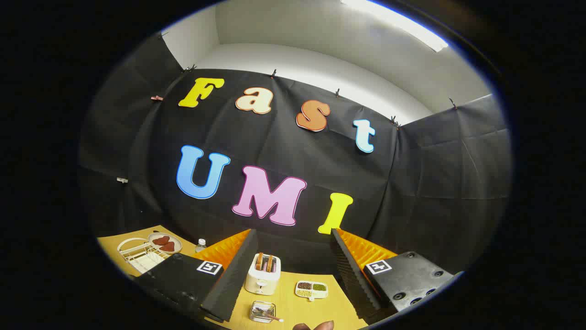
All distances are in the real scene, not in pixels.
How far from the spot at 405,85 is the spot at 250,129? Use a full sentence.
As the crow flies, the spot at 250,129 to the spot at 405,85 is 220.9 cm.
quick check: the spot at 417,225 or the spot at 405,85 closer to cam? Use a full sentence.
Depth-wise, of the spot at 417,225 and the spot at 405,85, the nearer is the spot at 417,225.
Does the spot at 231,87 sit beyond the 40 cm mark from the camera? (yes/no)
Yes
